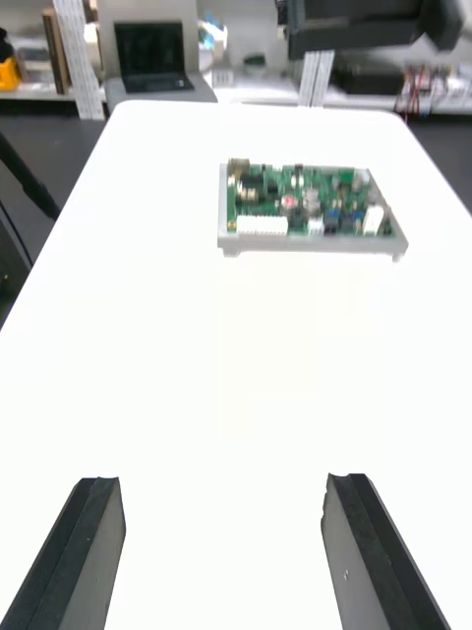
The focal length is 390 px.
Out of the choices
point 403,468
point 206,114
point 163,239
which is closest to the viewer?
point 403,468

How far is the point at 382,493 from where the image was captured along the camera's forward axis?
0.371 meters

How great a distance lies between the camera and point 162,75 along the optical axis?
1744 mm

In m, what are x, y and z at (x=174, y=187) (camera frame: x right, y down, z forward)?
(-0.110, -0.239, 0.731)

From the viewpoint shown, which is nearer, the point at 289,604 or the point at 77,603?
the point at 77,603

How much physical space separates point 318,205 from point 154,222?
319 millimetres

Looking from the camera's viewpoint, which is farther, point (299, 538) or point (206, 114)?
point (206, 114)

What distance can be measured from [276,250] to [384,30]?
0.659ft

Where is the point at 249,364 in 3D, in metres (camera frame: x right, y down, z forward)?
(0.020, 0.061, 0.465)

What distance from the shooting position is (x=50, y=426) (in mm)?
397

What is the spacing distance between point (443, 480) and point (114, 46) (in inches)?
77.48

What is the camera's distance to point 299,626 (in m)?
0.299

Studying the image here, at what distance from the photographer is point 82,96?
225.2cm

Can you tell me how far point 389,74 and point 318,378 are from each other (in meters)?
2.541

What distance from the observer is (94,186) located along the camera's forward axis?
717 millimetres

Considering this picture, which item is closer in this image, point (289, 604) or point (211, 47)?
point (289, 604)

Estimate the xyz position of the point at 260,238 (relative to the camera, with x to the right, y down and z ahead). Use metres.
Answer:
(0.028, -0.076, 0.391)

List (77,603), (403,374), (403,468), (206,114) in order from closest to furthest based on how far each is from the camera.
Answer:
(77,603), (403,468), (403,374), (206,114)

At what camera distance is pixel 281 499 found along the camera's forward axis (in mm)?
362

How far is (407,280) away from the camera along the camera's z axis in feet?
1.921

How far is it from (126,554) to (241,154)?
764 millimetres

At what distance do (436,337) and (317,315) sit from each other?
0.160m

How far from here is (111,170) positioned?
0.762 metres
